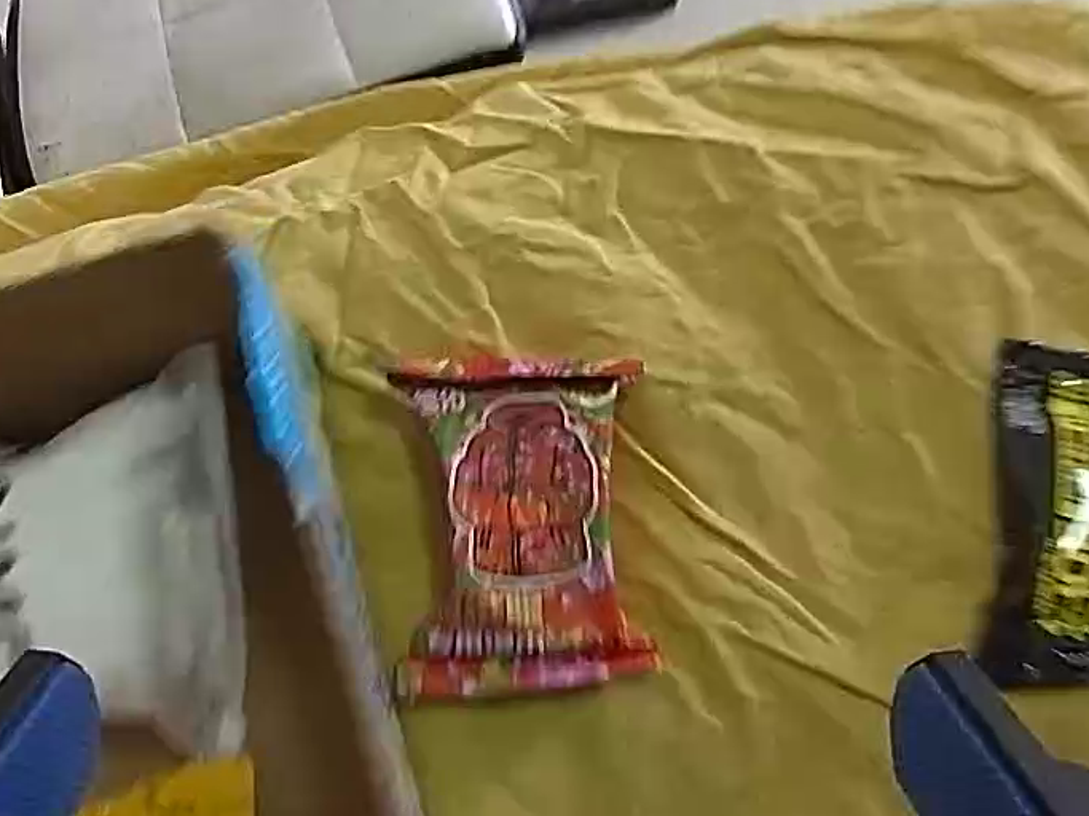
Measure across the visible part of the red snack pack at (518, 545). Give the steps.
Actual span ≈ 10.1 cm
Opposite edges: (505, 361), (529, 694)
Span in pixels = √((529 - 505)² + (694 - 361)²) = 334 px
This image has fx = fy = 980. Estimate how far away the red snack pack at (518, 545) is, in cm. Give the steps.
Distance from the camera = focal length · actual span / span in pixels = 980 · 10.1 / 334 = 29.6 cm
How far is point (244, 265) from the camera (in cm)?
22.1
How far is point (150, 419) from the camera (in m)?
0.265
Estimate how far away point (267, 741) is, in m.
0.289
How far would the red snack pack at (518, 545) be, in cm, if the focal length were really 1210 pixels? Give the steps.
Distance from the camera = focal length · actual span / span in pixels = 1210 · 10.1 / 334 = 36.6 cm
